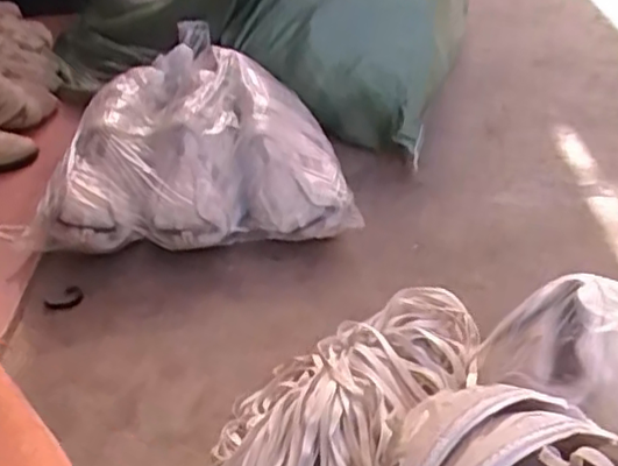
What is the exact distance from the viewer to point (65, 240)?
3.811ft

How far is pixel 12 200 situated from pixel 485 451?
1218 millimetres

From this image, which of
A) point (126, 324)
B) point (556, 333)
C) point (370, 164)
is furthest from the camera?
point (370, 164)

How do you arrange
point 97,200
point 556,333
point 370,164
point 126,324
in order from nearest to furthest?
point 556,333 < point 126,324 < point 97,200 < point 370,164

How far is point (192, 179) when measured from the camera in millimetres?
1174

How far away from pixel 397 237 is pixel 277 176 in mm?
226

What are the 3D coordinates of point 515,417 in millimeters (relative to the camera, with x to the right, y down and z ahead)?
(143, 128, 509)

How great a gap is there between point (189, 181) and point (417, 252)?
0.391 metres

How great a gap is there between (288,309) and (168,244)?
230mm

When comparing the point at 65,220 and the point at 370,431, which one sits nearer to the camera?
the point at 370,431

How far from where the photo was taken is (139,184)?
117.7 cm

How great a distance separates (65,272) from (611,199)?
0.929m

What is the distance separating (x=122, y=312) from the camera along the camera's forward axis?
42.00 inches

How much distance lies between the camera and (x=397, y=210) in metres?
1.217

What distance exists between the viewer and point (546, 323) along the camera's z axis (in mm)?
617

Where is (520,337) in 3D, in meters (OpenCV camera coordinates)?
(0.189, 0.093, 0.652)

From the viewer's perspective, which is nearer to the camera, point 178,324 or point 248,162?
point 178,324

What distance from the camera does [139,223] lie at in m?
1.181

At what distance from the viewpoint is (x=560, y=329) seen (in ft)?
1.933

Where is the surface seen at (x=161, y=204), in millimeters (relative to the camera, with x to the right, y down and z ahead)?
(-236, -46, 1169)

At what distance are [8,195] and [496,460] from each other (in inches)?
48.67

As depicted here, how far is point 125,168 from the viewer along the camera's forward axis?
118.0cm

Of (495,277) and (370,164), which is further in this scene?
(370,164)
